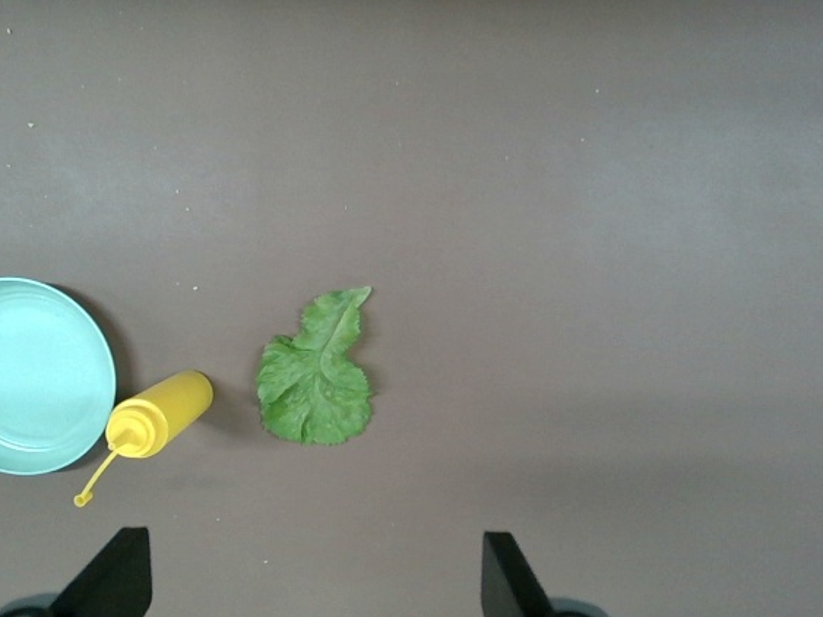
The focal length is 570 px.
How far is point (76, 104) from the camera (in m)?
0.543
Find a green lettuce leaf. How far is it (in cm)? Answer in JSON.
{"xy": [315, 382], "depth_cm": 55.7}
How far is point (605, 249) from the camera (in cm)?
54.3
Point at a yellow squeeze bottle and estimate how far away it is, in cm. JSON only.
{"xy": [158, 415], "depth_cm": 43.7}
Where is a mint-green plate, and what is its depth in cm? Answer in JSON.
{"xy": [16, 372], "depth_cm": 57.3}
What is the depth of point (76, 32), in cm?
53.5
